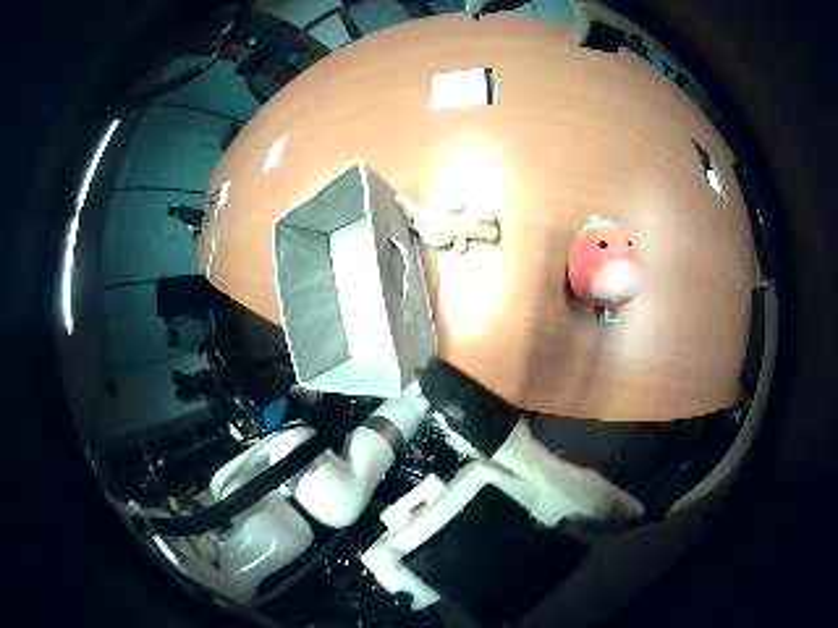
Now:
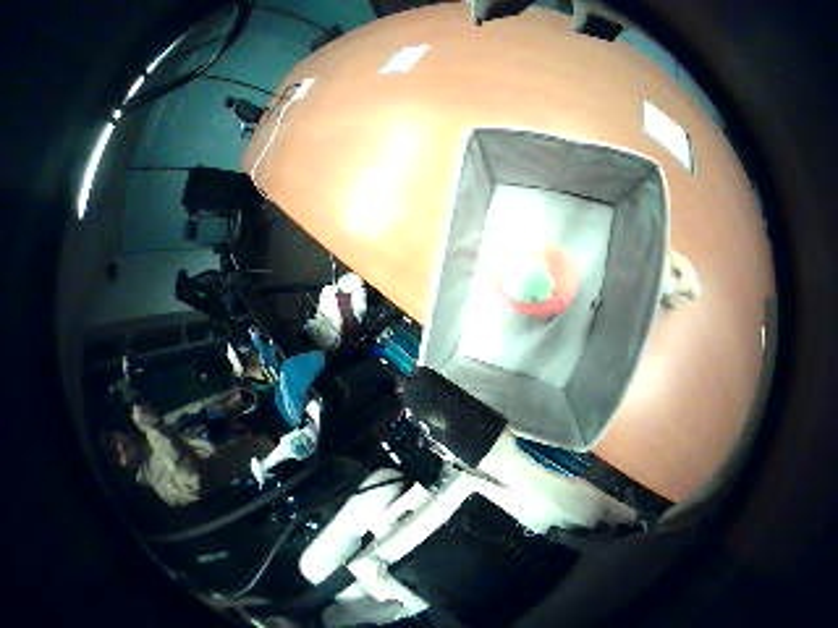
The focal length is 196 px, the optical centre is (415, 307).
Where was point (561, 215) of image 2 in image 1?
[367, 231]
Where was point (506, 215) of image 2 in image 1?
[341, 251]
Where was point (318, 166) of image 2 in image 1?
[246, 258]
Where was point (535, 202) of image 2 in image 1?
[354, 232]
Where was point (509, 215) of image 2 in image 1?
[343, 250]
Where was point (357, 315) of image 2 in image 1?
hidden
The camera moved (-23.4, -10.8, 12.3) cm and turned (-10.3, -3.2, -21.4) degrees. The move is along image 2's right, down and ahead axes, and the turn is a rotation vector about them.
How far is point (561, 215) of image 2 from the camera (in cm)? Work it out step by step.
In image 1: (367, 231)
Lens distortion: too large to triangulate
Estimated depth ≈ 25.6 cm
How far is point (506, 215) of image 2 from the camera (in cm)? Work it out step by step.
In image 1: (341, 251)
Lens distortion: too large to triangulate
Estimated depth ≈ 30.0 cm
